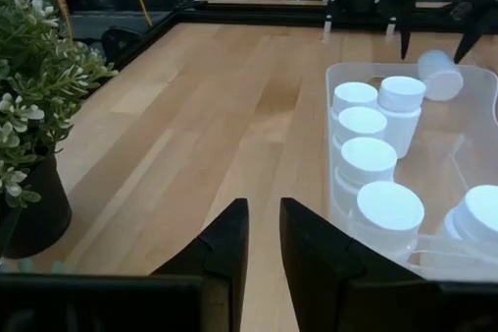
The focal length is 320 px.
Prompt: For a two-finger grasp, how wide is the cap located at (403, 89)? Roughly is fine.
Response: 35 mm

Prompt: Could you check which is nearer to the camera, the cap located at (403, 89) or the bottle located at (387, 210)?
Response: The bottle

Prompt: Depth estimate for the plant located at (4, 77), please. Roughly is fine.
Response: 163 mm

